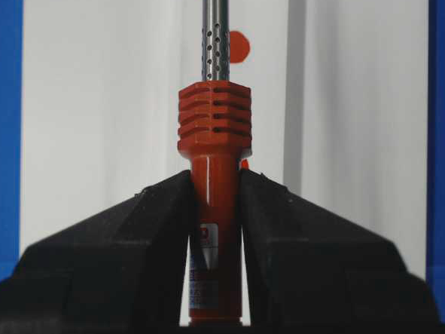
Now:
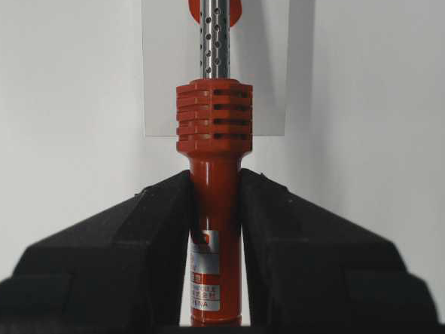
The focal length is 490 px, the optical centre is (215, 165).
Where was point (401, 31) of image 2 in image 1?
[370, 190]
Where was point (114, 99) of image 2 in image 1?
hidden
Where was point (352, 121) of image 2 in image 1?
hidden
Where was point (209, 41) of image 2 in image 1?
moved
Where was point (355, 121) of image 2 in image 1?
hidden
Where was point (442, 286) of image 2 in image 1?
out of view
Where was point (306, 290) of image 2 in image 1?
on the gripper
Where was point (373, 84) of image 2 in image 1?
hidden
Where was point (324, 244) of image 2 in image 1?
on the gripper
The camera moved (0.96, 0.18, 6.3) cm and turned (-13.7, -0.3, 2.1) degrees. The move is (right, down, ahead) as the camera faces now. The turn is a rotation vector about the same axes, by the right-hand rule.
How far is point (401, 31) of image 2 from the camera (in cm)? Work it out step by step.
Same point in image 1: (370, 190)
Lens distortion: small
Without the rotation = (370, 190) rotated by (13.7, 0.3, -2.1) degrees = (374, 66)
Disparity in y = 66 − 31 = 35 px
Pixels from centre = 66 − 165 = -99 px
Depth = (focal length × move down − pixels from centre × move ahead) / disparity = (490 × 0.18 − (-99) × 6.3) / 35 = (88.2 − (-623.7)) / 35 = 711.9 / 35 = 20.3 cm
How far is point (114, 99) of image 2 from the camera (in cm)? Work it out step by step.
Same point in image 1: hidden, so can't triangulate
Depth ≈ 20.4 cm
